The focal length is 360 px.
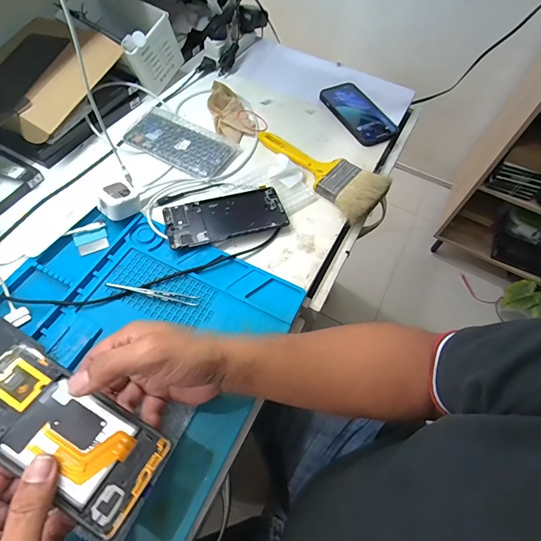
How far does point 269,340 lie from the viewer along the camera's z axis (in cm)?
33.3

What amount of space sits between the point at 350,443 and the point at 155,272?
1.142 feet

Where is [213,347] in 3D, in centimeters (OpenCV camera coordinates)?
(-4.8, 6.4, 30.3)

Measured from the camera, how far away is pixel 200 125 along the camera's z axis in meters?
0.601

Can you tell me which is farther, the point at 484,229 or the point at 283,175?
the point at 484,229

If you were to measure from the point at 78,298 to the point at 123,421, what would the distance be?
0.186 m

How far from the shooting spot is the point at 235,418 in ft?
1.219

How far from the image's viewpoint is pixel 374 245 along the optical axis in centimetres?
139.1

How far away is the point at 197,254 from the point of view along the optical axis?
0.459 meters

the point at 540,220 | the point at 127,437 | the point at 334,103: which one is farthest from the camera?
the point at 540,220

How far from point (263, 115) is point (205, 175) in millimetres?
181

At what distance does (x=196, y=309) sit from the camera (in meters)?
0.427

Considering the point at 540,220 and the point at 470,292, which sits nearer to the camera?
the point at 540,220

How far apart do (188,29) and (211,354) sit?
0.660 m

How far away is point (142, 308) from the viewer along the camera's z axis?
42.4 cm

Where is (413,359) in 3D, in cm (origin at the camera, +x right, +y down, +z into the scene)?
(14.0, 8.7, 36.4)

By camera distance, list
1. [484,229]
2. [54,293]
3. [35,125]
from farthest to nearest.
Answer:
[484,229], [35,125], [54,293]

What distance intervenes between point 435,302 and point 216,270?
3.519 ft

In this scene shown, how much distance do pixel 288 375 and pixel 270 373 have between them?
0.017 m

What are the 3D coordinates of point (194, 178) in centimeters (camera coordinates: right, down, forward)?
(-11.2, -13.5, 52.6)

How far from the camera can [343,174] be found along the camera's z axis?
0.526 metres

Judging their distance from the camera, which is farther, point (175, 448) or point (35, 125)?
point (35, 125)

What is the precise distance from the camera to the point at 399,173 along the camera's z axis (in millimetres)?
1609
